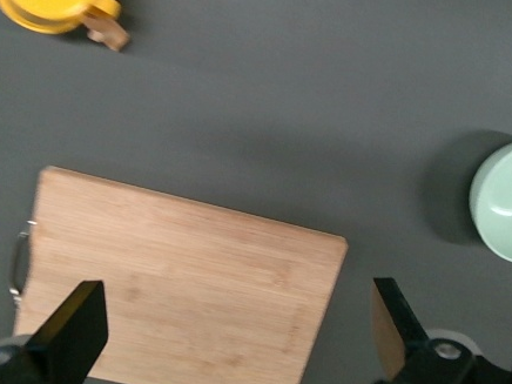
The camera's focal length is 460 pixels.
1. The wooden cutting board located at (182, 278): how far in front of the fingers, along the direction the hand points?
Looks like 0.329 m.
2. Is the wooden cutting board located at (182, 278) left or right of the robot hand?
The answer is left.
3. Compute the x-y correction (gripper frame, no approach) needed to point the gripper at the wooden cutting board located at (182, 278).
The gripper should go 0.086 m left and 0.125 m down.
